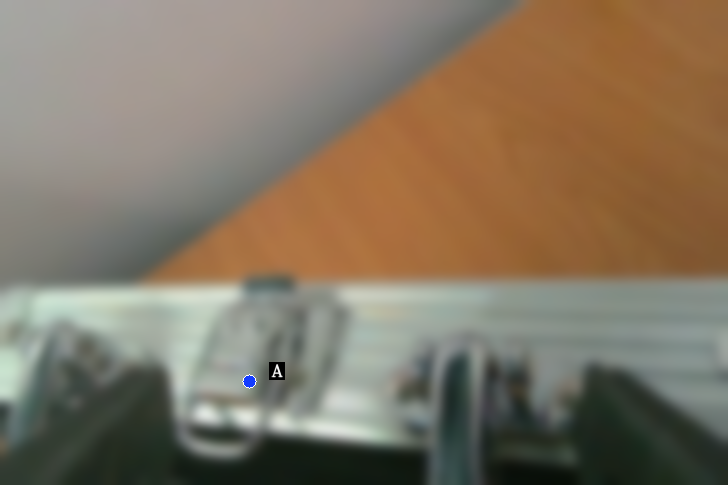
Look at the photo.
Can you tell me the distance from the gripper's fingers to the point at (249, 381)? 39 millimetres
